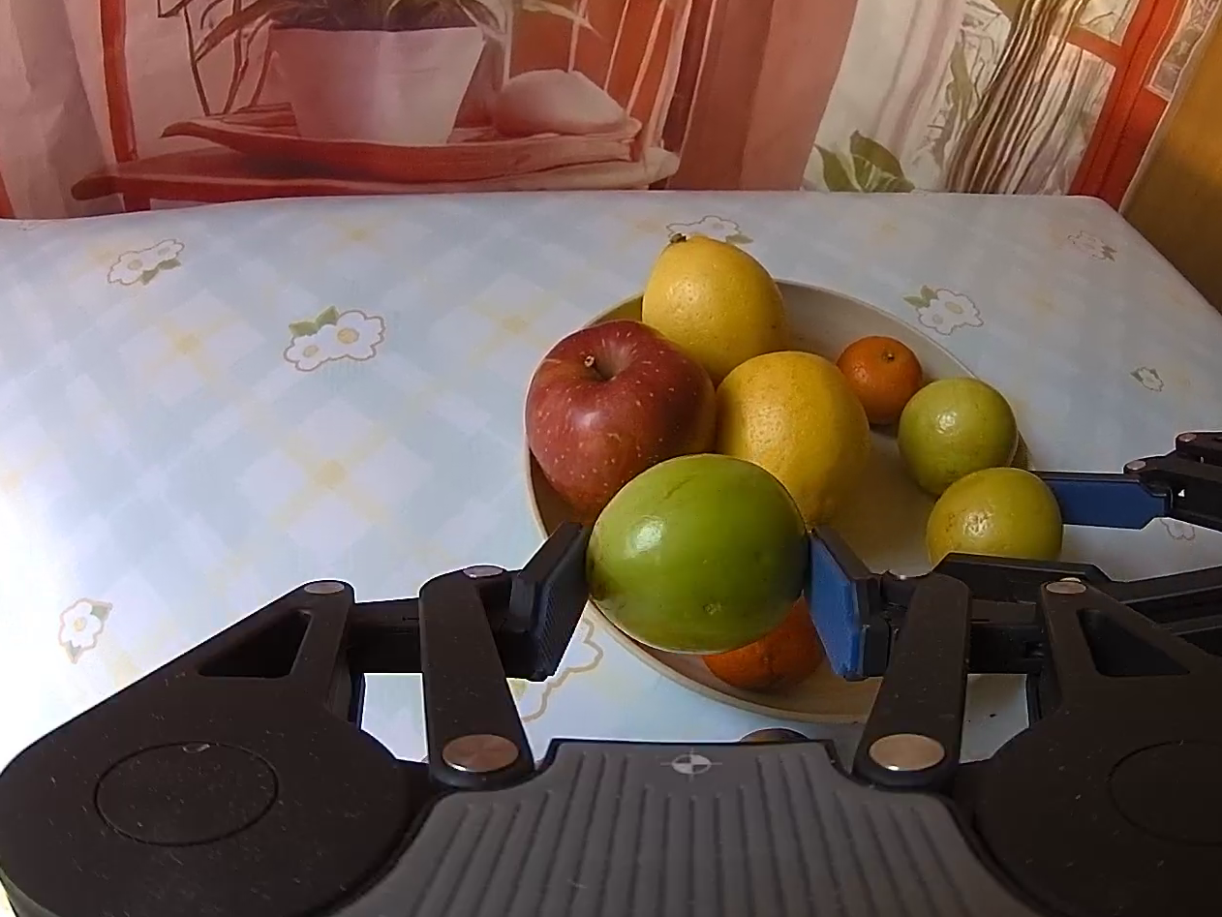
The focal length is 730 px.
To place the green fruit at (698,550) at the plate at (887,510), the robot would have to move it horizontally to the right in the image.
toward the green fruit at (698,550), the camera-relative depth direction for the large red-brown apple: closer
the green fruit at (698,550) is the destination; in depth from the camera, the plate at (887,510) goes closer
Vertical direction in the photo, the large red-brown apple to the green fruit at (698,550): down.
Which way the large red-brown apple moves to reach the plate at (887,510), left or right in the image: right.
